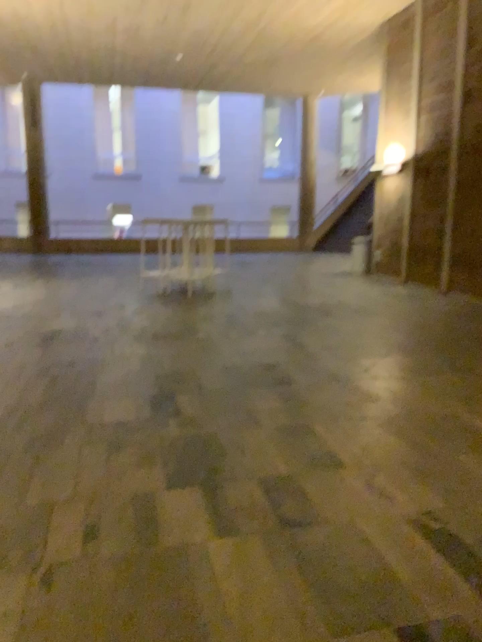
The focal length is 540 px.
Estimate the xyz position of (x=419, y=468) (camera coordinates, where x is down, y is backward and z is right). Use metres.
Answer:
(0.84, -2.91, 0.97)

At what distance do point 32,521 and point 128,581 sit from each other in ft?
2.15

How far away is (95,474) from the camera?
283cm

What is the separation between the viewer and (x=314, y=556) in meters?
2.14

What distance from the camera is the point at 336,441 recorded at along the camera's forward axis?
3.26 metres

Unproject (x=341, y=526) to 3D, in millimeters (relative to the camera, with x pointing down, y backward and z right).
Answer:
(928, -2352, 442)

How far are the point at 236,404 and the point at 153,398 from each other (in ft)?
2.03

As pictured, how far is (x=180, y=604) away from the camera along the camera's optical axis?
1.87 m

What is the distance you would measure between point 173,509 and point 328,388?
2015 millimetres

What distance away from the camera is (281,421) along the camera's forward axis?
11.7 ft

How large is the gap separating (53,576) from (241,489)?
38.2 inches

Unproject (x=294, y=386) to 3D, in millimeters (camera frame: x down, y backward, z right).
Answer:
(573, -4270, 425)

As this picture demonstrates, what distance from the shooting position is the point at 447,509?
251cm

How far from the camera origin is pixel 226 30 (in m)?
4.04

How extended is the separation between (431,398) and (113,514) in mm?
2544

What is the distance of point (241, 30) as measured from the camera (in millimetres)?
4055

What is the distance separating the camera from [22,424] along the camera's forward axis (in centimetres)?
350

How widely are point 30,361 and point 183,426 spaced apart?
2.04 metres
